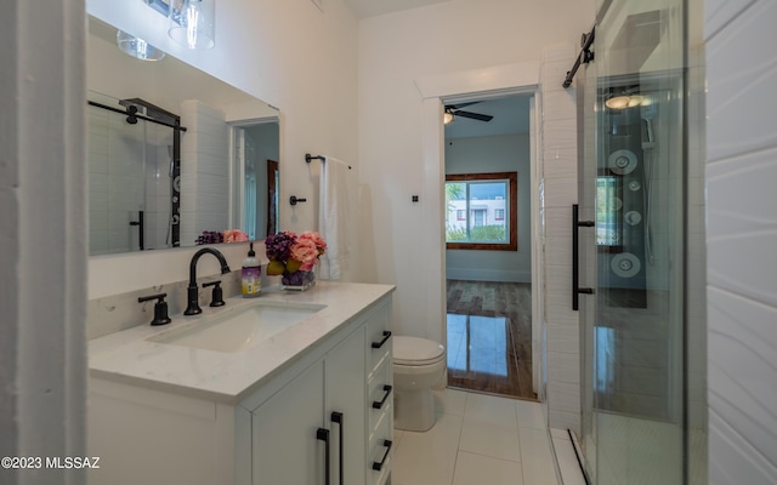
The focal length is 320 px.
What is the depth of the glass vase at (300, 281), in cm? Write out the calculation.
Edge pixels: (281, 281), (315, 281)
Real span ~ 14.9 cm
Apparent span = 315 - 281 = 34 px
Distance = focal length * real span / apparent span = 320 * 14.9 / 34 = 140.2 cm
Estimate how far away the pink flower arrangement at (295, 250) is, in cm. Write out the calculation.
Edge pixels: (265, 247), (326, 247)
Real span ~ 25.9 cm
Apparent span = 326 - 265 = 61 px
Distance = focal length * real span / apparent span = 320 * 25.9 / 61 = 135.9 cm
